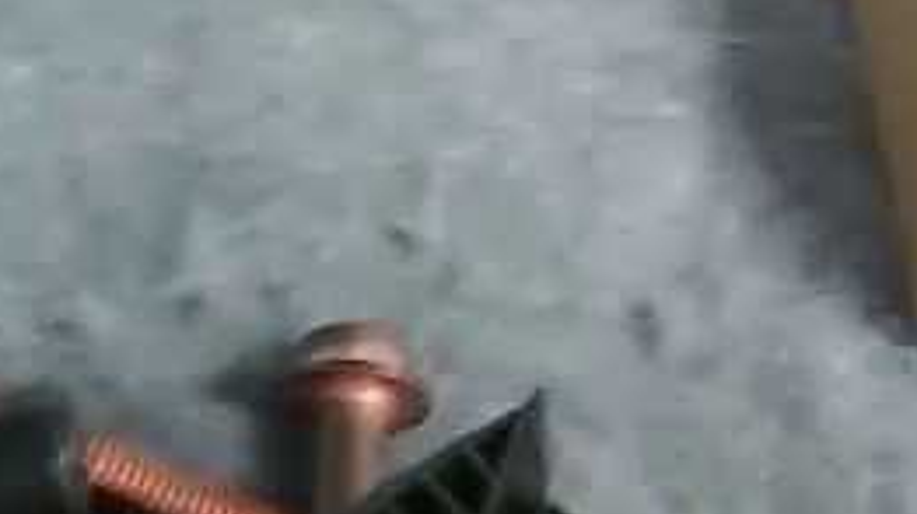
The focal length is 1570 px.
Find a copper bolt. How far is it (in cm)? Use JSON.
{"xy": [348, 389], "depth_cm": 19.4}
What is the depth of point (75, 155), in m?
0.210
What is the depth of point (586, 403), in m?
0.219
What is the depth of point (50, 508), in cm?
16.7
